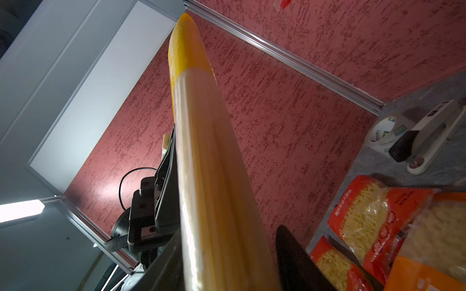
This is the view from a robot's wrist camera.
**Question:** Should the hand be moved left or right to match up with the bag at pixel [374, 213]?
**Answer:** right

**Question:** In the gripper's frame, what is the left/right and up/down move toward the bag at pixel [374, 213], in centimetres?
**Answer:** right: 29.7 centimetres / down: 18.5 centimetres

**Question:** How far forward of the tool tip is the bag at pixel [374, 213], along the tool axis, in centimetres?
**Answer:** 17.0 centimetres

